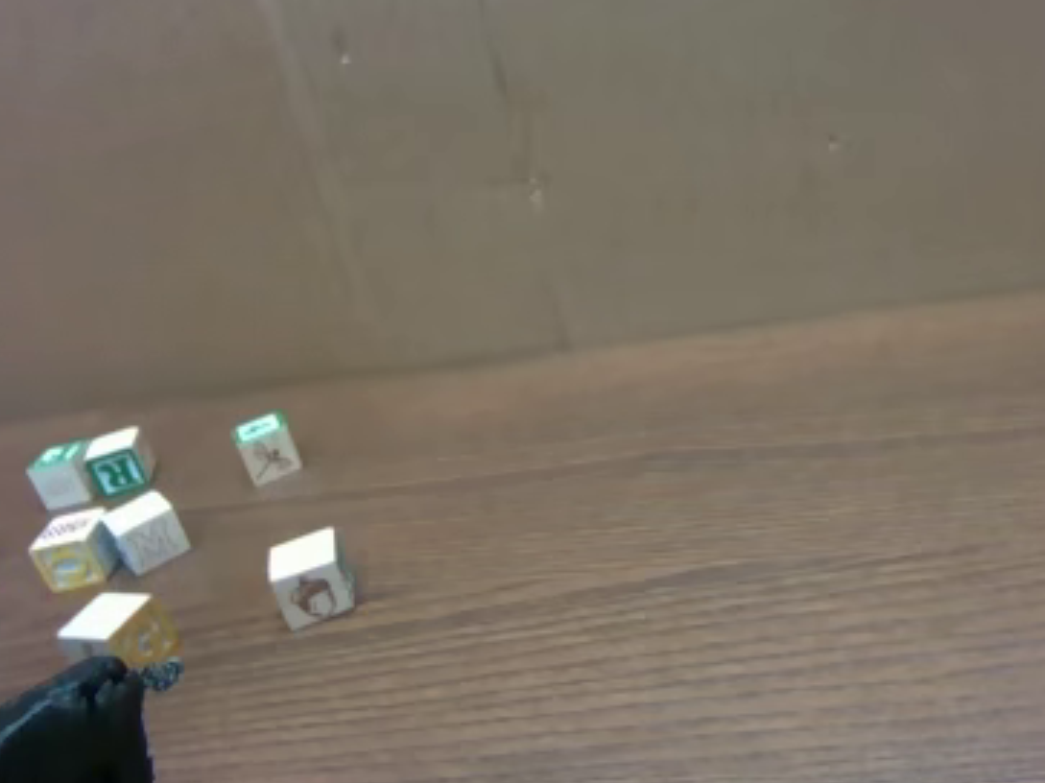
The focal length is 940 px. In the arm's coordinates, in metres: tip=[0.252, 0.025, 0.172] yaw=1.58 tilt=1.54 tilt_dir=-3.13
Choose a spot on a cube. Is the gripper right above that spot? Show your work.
Cube: pixel (309, 571)
Where the gripper would land: below the image
Offset right in the image: about -0.182 m
Offset up in the image: about 0.264 m
Image right, in the arm's axes = (cos(yaw), sin(yaw)) = (cos(1.58), sin(1.58)) = (-0.009, 1.000)
Image up, in the arm's axes = (-sin(yaw), cos(yaw)) = (-1.000, -0.009)
Move = offset right * image right + offset up * image up = -0.182 * (-0.009, 1.000) + 0.264 * (-1.000, -0.009) = (-0.262, -0.184) m
Target = tip + move = (0.252, 0.025) + (-0.262, -0.184) = (-0.010, -0.159) m
Distance to move = sqrt((-0.262)^2 + (-0.184)^2) = 0.320 m
Lined up (within 0.02 m)? 0.320 >= 0.02, so no
